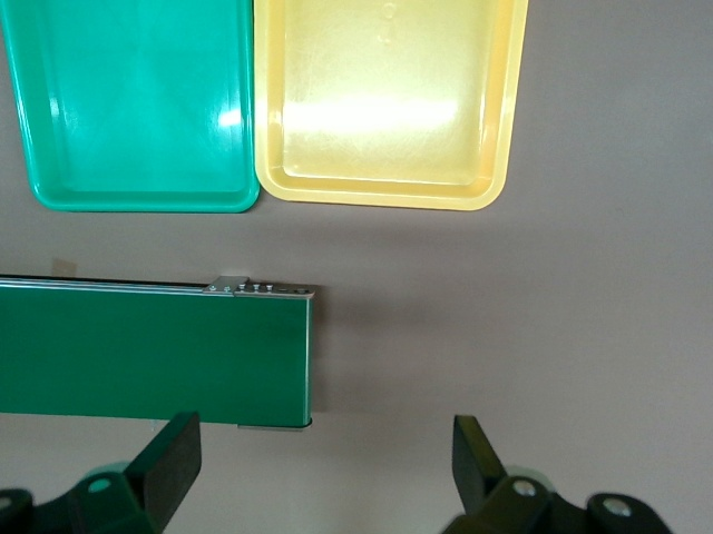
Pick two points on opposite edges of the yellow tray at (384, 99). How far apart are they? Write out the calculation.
True span ≈ 26.3 cm
Edges: (256, 105), (514, 105)
Apparent span = 514 - 256 = 258 px
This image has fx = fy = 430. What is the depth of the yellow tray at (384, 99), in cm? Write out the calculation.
Distance = focal length · true span / apparent span = 430 · 26.3 / 258 = 43.8 cm
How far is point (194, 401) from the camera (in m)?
0.474
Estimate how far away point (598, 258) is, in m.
0.498
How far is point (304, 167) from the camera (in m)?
0.481
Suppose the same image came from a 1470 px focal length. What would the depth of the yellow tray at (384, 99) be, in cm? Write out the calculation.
Distance = focal length · true span / apparent span = 1470 · 26.3 / 258 = 149.8 cm
